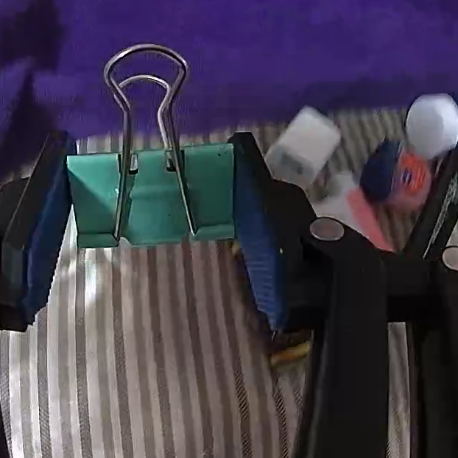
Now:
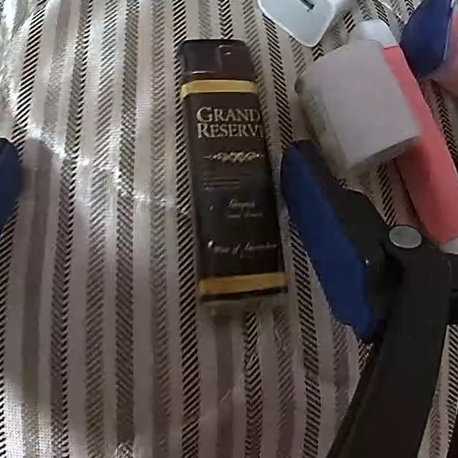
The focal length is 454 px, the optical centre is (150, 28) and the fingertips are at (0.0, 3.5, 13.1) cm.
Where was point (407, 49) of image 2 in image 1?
[365, 186]
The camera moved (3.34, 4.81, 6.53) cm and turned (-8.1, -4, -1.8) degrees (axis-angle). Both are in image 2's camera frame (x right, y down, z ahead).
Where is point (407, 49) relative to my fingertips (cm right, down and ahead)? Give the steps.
Match in image 1: (365, 186)
Lens distortion: too large to triangulate
Estimated depth ≈ 13.6 cm
Right of the camera ≈ 8.7 cm
Down from the camera ≈ 0.7 cm
From the fingertips = (right, down, depth) - fingertips = (8.7, 0.7, 13.6) - (0.0, 3.5, 13.1) = (8.7, -2.8, 0.5) cm
Between the fingers? no
